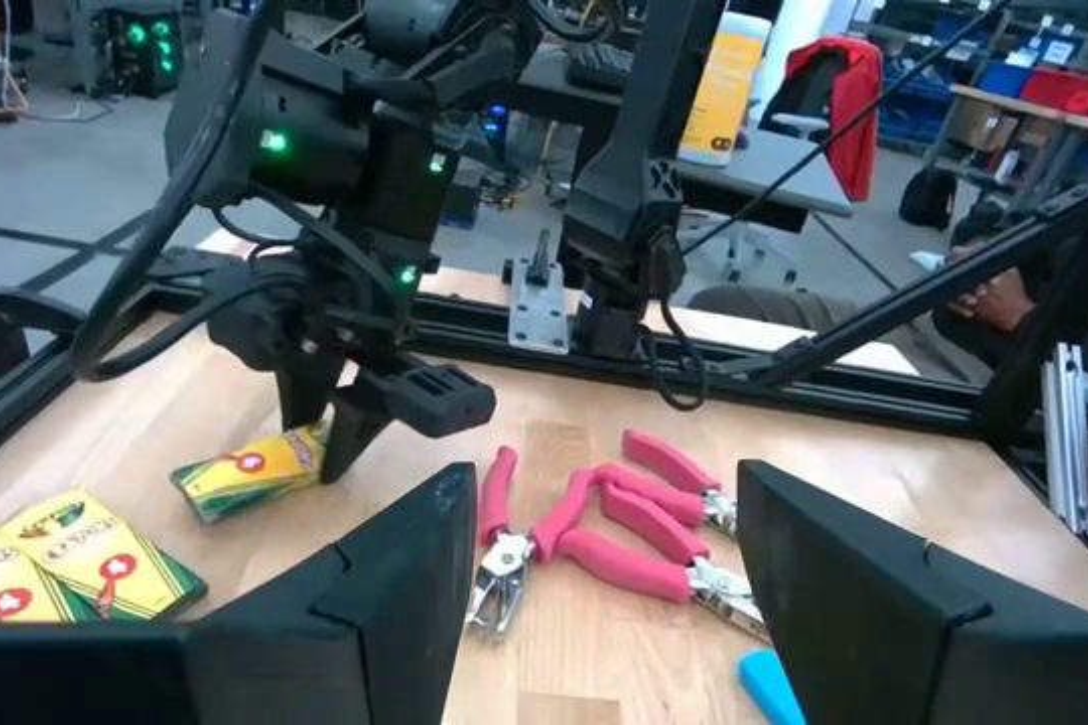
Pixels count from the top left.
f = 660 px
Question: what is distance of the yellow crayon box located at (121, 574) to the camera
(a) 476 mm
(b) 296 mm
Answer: (b)

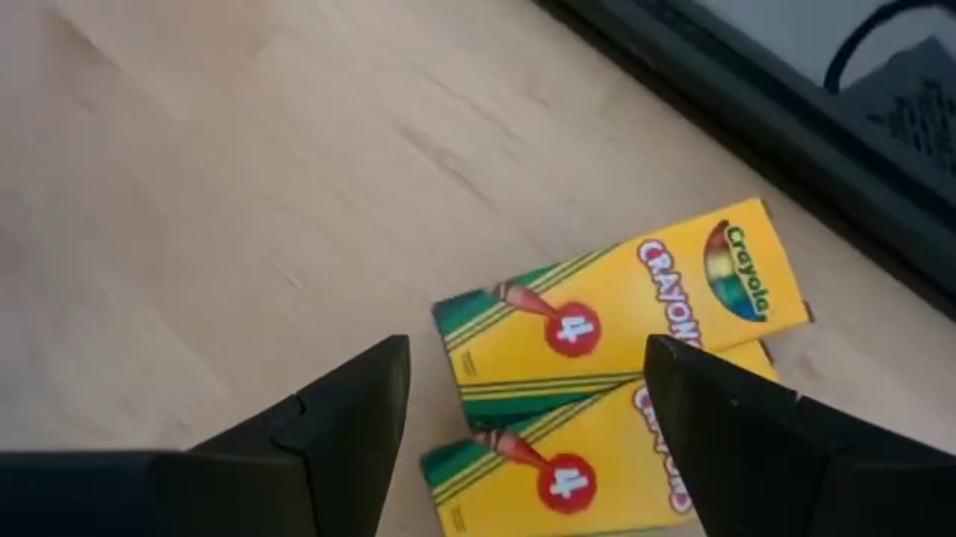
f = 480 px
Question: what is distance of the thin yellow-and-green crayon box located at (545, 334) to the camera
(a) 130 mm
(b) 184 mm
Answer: (a)

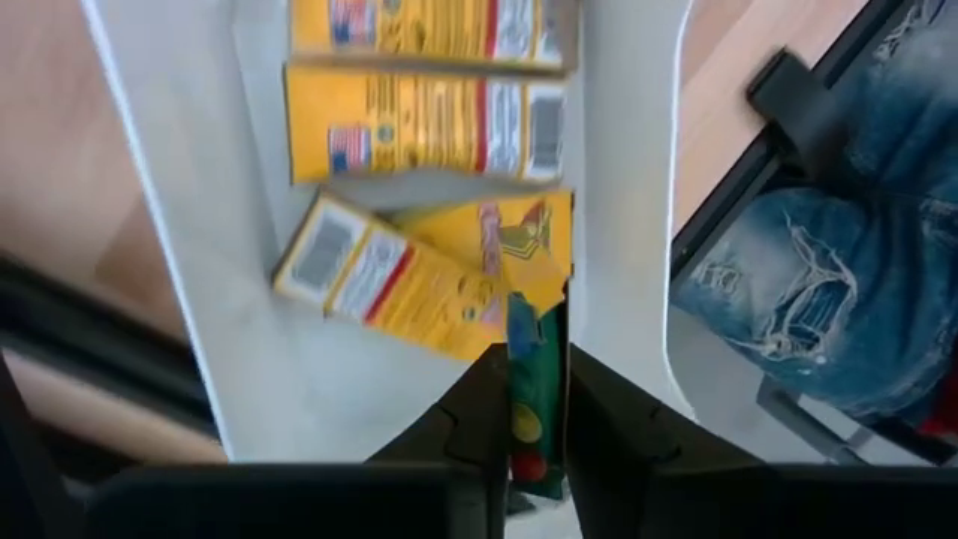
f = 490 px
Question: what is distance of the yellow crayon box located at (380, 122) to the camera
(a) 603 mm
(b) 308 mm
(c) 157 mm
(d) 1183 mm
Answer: (c)

